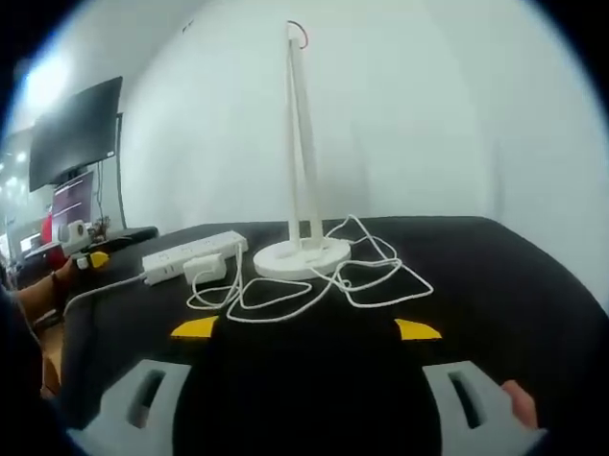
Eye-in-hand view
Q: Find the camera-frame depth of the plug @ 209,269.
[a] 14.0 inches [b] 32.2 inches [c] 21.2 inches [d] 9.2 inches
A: [d]
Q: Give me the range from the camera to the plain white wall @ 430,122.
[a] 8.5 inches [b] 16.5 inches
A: [b]
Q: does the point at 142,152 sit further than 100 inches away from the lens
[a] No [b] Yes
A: [a]
